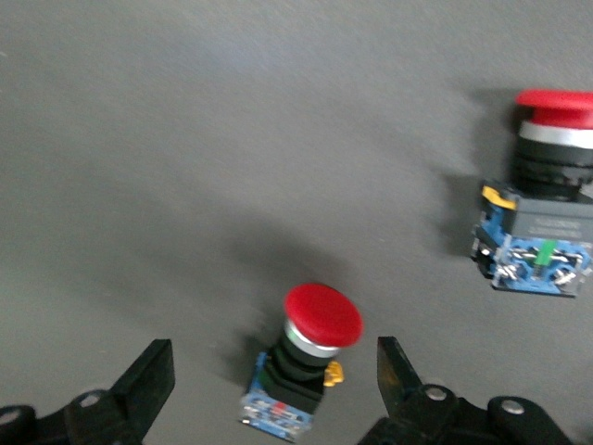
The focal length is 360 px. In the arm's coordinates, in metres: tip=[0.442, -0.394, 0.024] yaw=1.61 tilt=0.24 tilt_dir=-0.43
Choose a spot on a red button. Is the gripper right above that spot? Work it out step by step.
Red button: at (306, 362)
Going straight down, the gripper lands at: (280, 348)
Gap right in the image ≈ 0.013 m
Gap up in the image ≈ -0.005 m
Image right, in the arm's axes = (cos(yaw), sin(yaw)) = (cos(1.61), sin(1.61)) = (-0.039, 0.999)
Image up, in the arm's axes = (-sin(yaw), cos(yaw)) = (-0.999, -0.039)
Move = gap right · image right + gap up · image up = 0.013 · (-0.039, 0.999) + (-0.005) · (-0.999, -0.039) = (0.004, 0.013) m
Target = tip + move = (0.442, -0.394) + (0.004, 0.013) = (0.446, -0.381) m
Length of the move = √(0.004² + 0.013²) = 0.014 m
Lined up (within 0.02 m)? 0.014 < 0.02, so yes
